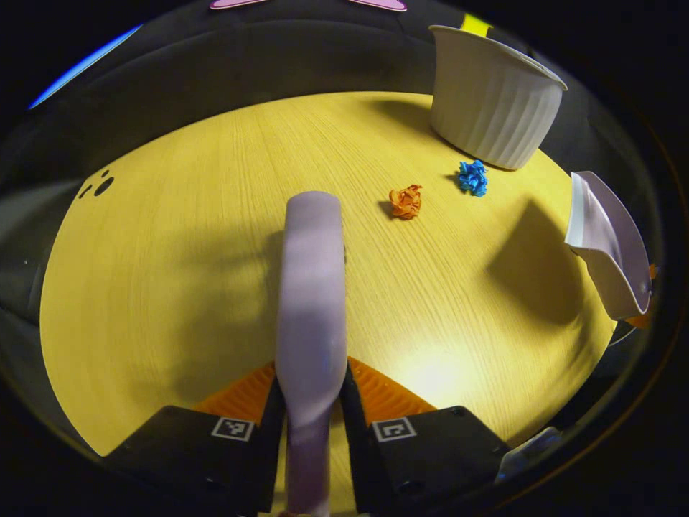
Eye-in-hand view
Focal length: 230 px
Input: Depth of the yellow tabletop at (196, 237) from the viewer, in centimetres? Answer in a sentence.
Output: The yellow tabletop at (196, 237) is at a depth of 17.7 cm.
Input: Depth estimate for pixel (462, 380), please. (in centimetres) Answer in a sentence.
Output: The z-distance from the camera to pixel (462, 380) is 13.3 cm.
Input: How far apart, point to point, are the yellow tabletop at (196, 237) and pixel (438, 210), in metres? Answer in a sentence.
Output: The vector from the yellow tabletop at (196, 237) to pixel (438, 210) has a length of 0.229 m.
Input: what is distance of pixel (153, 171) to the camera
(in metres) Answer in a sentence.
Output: In camera coordinates, pixel (153, 171) has a depth of 0.230 m.
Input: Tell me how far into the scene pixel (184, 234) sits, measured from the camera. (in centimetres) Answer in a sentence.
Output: In camera coordinates, pixel (184, 234) has a depth of 17.8 cm.
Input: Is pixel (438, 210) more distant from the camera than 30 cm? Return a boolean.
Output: false
